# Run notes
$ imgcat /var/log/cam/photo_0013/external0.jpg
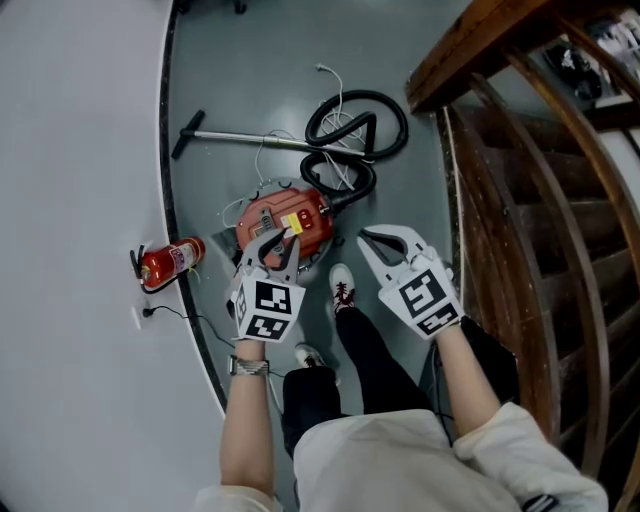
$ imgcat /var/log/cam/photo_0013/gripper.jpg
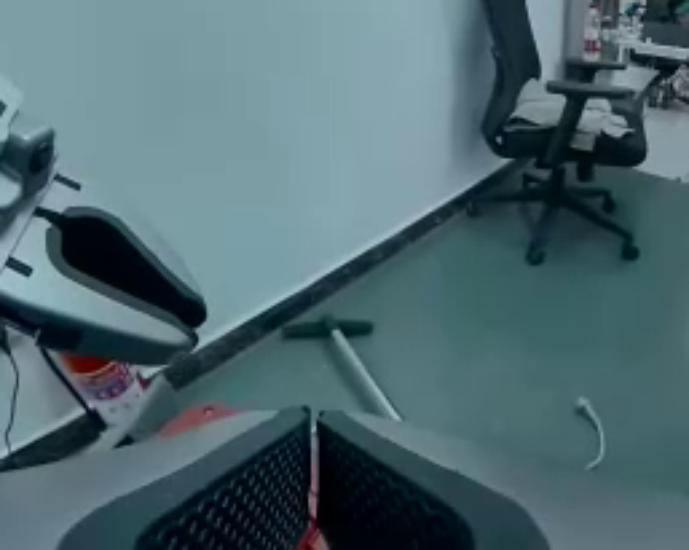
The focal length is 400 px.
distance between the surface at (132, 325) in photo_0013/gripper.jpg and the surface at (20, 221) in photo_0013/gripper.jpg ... 7.3 cm
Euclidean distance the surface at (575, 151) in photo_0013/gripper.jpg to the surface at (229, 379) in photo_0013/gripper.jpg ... 124.2 cm
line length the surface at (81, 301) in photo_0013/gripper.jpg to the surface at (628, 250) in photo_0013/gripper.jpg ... 167.4 cm
